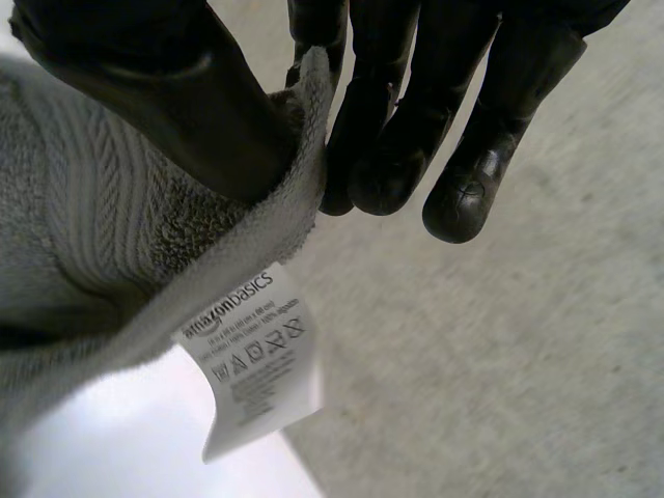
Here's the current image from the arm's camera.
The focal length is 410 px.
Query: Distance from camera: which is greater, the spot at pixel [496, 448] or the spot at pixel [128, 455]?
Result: The spot at pixel [496, 448] lies farther out.
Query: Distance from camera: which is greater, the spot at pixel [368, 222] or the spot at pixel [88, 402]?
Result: The spot at pixel [368, 222] lies farther out.
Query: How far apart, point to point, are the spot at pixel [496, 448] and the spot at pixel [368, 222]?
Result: 38.6 cm or so.
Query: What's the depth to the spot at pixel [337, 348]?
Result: Roughly 65.7 cm.
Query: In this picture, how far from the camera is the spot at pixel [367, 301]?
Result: About 65.2 cm from the camera.
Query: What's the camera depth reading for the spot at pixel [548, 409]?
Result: About 58.0 cm.
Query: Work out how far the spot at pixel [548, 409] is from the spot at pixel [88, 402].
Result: 58.4 cm
